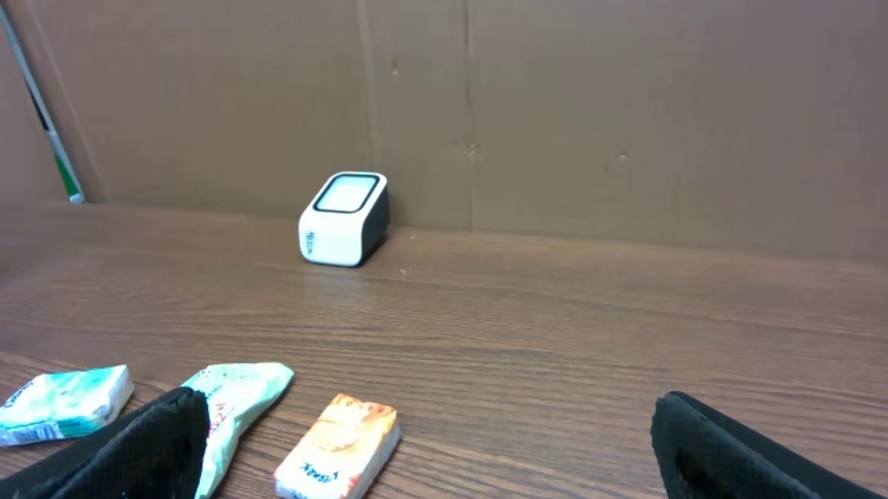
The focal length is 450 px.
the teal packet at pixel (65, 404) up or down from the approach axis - Down.
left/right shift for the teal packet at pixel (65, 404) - Left: 27.8 centimeters.
